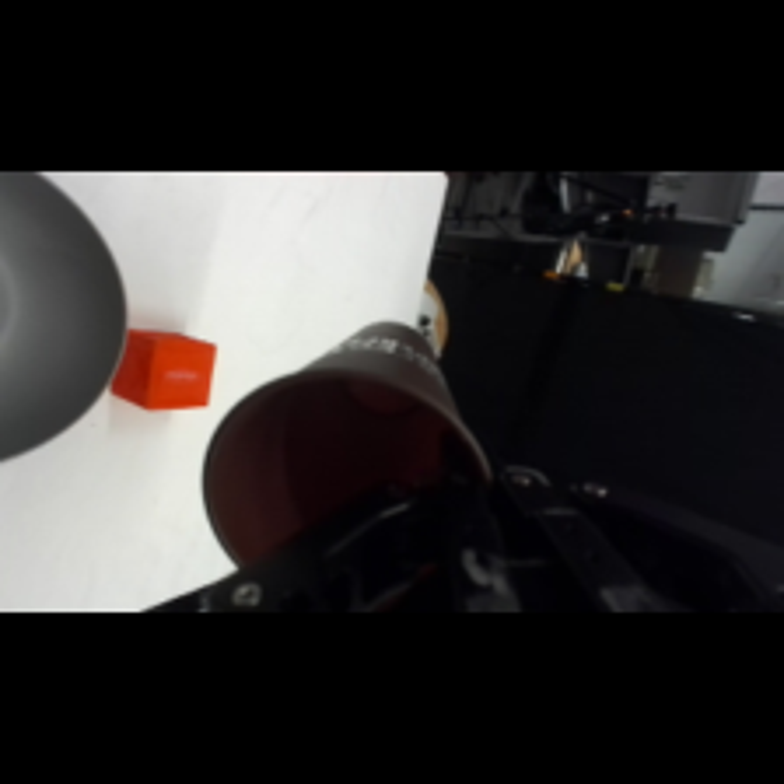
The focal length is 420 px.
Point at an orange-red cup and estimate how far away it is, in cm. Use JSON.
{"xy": [162, 369], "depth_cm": 33.0}
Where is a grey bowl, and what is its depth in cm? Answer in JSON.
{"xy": [40, 316], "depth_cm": 28.1}
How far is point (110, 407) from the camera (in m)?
0.35
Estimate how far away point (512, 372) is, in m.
1.29
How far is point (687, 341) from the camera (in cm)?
108.3
